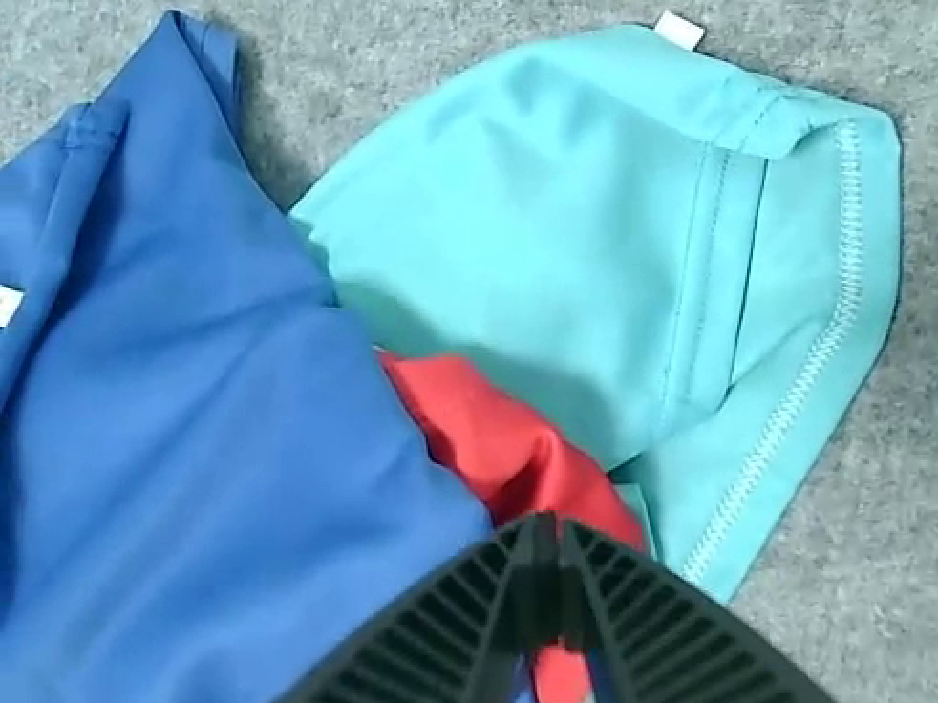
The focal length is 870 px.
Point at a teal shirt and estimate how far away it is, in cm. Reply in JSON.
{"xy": [646, 230], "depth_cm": 22.2}
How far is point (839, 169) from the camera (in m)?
0.215
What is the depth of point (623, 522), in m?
0.209
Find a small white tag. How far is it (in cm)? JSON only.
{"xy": [673, 25], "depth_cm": 22.4}
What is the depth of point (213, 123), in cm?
23.1
